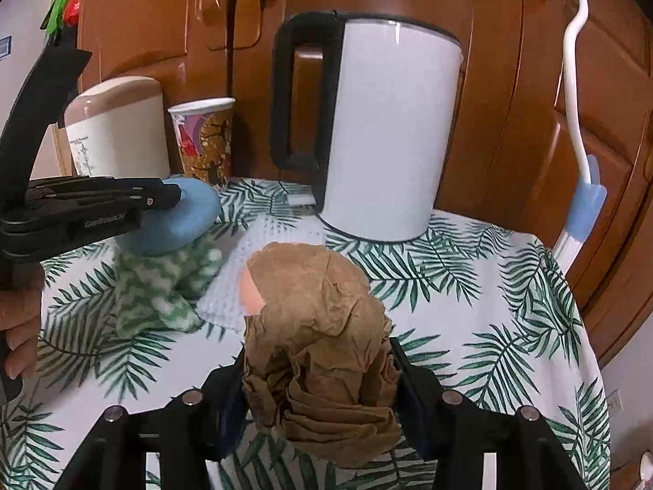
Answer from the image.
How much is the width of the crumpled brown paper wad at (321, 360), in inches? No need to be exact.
2 inches.
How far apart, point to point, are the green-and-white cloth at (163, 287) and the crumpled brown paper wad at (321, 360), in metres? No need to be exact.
0.15 metres.
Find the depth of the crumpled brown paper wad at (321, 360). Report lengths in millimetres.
81 millimetres.
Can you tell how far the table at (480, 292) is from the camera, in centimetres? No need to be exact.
24 centimetres.
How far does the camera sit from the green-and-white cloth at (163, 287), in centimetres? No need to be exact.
18 centimetres.
